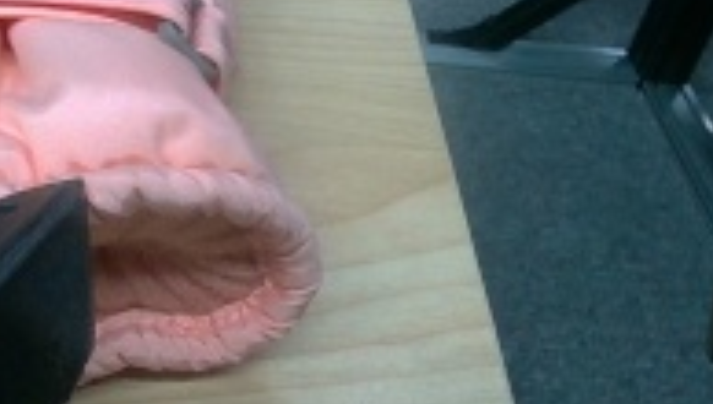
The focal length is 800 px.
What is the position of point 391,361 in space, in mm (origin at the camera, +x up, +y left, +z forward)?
(-29, -6, 147)

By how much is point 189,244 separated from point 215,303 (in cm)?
1.6

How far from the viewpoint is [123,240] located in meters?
0.115

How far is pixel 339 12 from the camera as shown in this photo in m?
0.225

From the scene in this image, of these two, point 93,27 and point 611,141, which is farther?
point 611,141

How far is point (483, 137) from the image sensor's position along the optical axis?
1.149 meters

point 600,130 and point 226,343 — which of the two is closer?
point 226,343

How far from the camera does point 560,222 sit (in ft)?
3.458

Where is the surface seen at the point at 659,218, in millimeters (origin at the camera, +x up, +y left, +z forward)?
(-22, -407, 1093)

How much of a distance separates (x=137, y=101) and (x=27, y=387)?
0.152 ft

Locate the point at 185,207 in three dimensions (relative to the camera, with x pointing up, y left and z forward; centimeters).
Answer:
(-0.1, 2.2, 10.4)

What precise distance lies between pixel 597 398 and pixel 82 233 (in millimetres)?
859

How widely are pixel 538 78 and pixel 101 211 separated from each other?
1233 mm

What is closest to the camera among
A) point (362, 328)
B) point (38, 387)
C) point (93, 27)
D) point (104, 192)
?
point (38, 387)

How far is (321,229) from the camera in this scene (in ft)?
0.549

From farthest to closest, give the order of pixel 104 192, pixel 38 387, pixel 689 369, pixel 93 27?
pixel 689 369 > pixel 93 27 > pixel 104 192 > pixel 38 387

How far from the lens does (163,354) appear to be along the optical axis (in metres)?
0.133

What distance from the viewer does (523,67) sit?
1.283 meters

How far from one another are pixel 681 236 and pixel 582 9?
1.671ft

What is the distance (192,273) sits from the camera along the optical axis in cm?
12.9

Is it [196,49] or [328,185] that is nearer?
[196,49]

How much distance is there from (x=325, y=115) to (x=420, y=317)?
0.061m

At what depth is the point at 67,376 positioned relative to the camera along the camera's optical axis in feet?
0.279
